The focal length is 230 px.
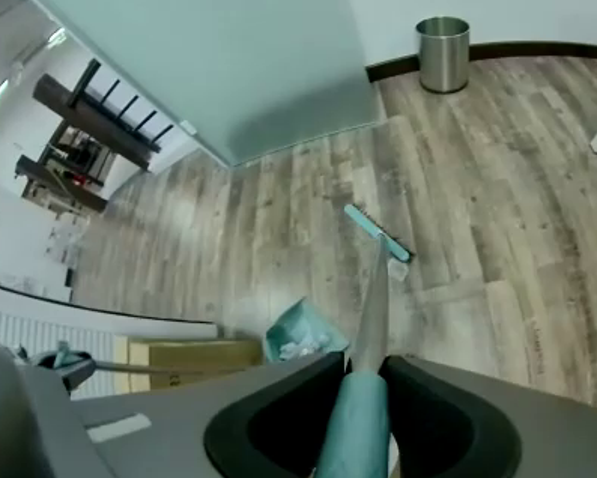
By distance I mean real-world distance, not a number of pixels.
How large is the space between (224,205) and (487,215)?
4.049ft

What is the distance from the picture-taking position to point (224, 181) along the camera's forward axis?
134.5cm

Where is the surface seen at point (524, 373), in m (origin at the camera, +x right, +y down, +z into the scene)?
(0.622, 0.406, 0.379)

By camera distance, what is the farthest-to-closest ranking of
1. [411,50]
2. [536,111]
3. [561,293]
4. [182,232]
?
[182,232]
[411,50]
[536,111]
[561,293]

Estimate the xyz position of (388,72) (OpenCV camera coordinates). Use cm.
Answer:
(42.3, -90.0, 98.8)

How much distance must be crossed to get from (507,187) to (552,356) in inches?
23.56

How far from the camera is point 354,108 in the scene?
89.2 cm

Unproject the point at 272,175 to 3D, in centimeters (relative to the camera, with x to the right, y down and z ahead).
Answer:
(-13.4, -31.8, 114.8)

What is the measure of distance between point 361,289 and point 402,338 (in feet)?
0.698

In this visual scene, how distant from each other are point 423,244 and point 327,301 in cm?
39.2

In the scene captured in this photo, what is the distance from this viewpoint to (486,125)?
0.665 m

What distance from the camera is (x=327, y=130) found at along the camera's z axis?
3.368 ft

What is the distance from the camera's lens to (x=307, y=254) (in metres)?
0.889

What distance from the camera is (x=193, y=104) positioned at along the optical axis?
0.949 meters

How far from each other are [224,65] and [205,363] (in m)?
1.015

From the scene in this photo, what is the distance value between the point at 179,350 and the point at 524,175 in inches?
49.28

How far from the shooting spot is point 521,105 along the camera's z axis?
598mm

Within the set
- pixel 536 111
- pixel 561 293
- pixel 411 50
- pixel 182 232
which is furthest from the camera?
pixel 182 232

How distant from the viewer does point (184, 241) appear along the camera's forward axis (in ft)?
4.474

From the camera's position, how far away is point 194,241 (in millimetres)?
1305

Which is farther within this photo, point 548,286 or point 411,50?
point 411,50

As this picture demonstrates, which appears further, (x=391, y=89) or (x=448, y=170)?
(x=391, y=89)

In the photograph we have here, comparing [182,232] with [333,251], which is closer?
[333,251]
